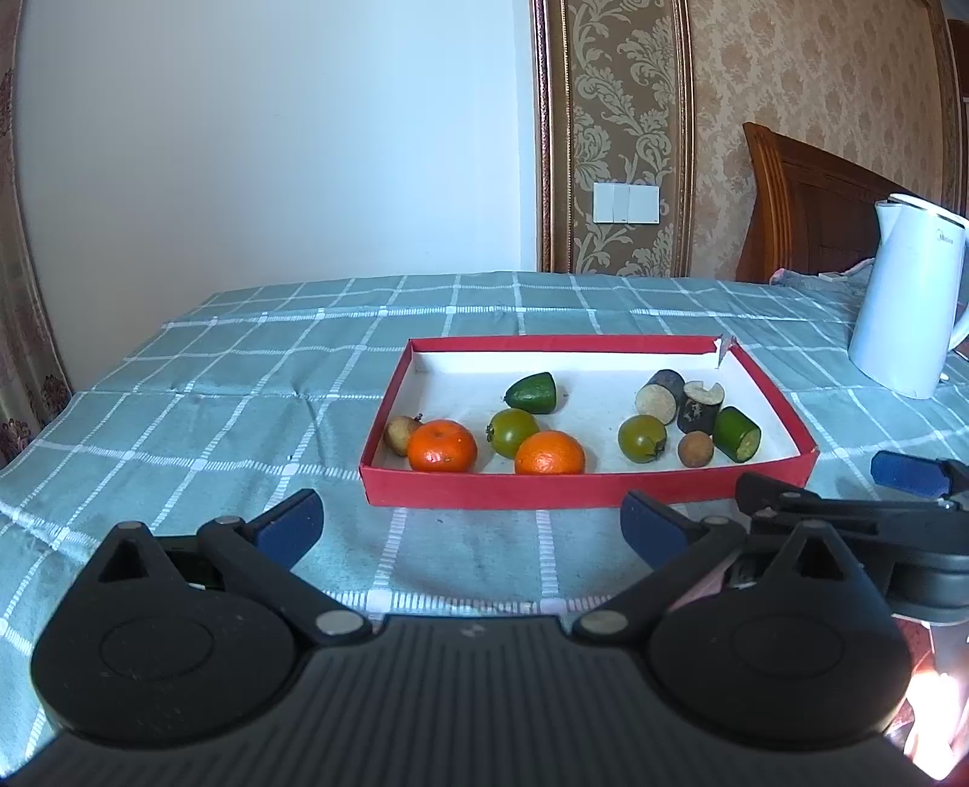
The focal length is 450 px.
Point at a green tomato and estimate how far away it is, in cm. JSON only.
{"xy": [513, 424], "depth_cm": 29.7}
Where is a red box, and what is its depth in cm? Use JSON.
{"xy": [604, 370], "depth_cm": 41.2}
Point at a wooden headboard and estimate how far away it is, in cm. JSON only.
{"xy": [812, 222], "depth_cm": 96.2}
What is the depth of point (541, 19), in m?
0.668
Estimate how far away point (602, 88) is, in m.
0.767
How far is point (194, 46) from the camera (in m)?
0.618
